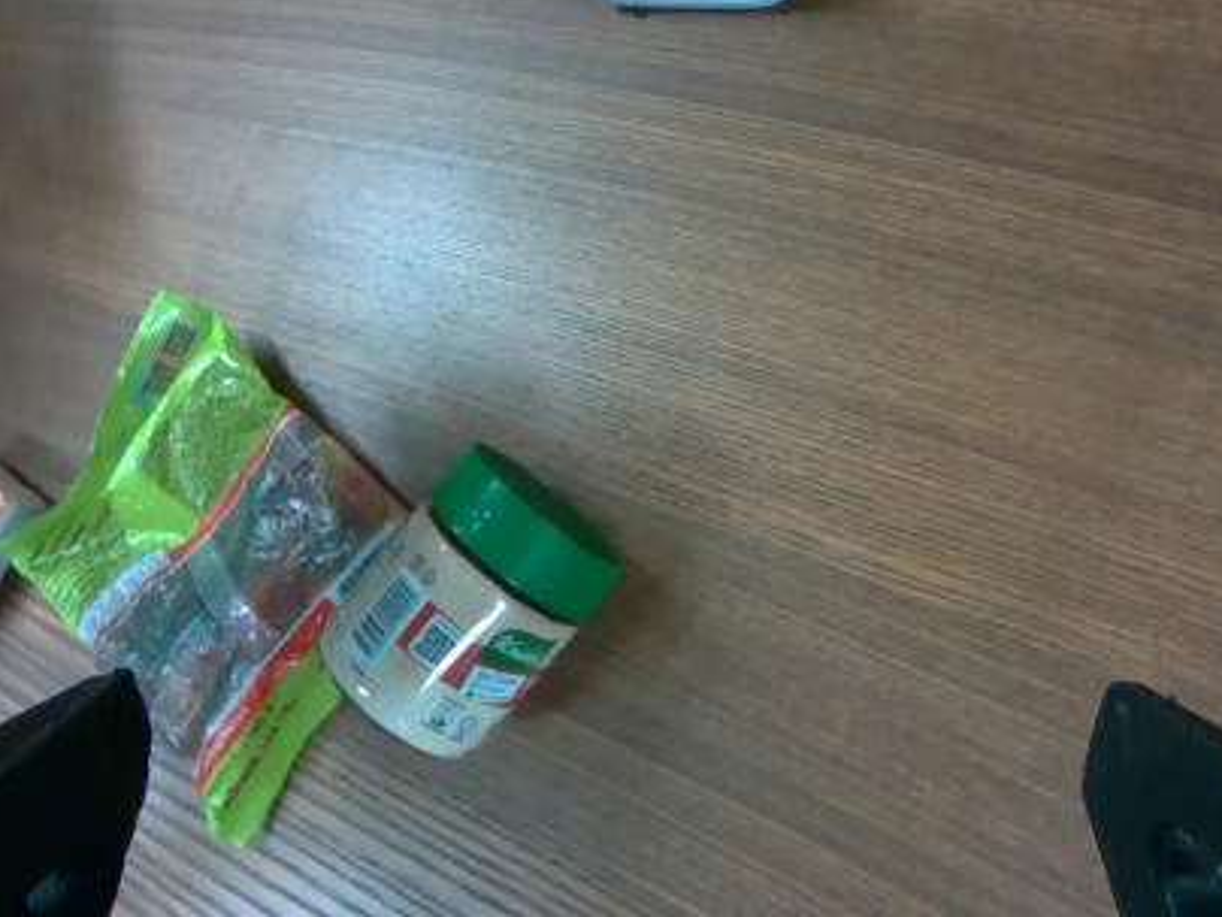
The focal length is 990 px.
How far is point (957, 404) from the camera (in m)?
0.33
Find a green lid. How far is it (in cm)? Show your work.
Location: (527, 537)
Endpoints: (451, 473), (603, 599)
Size in the image = √((603 - 451)² + (599 - 473)²) = 197 px
Actual size ≈ 6.2 cm
Distance = focal length · actual size / size in the image = 990 · 6.2 / 197 = 31.2 cm
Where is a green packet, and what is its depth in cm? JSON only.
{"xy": [198, 552], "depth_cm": 38.3}
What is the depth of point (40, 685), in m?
0.41
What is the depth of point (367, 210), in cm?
42.8
